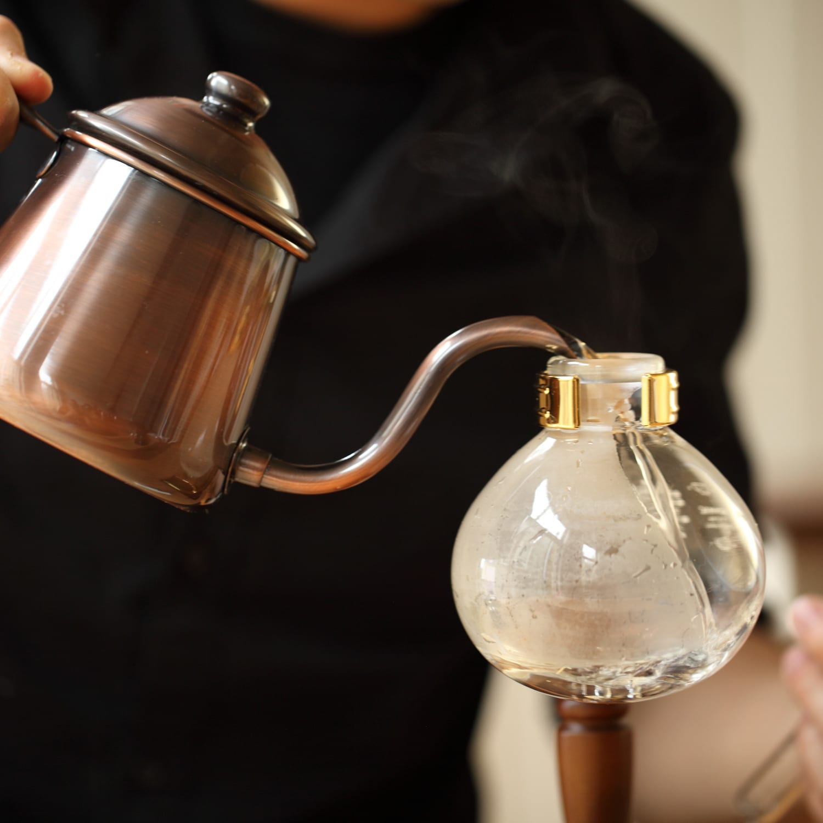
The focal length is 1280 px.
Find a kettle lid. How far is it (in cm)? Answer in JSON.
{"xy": [204, 153], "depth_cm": 41.6}
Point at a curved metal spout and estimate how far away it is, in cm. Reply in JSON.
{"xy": [406, 408], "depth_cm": 43.6}
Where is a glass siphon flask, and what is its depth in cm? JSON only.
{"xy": [607, 551], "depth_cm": 41.0}
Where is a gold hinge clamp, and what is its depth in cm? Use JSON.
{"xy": [559, 401], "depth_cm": 43.3}
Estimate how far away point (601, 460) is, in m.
0.428
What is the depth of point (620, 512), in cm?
41.5
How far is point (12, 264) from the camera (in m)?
0.430
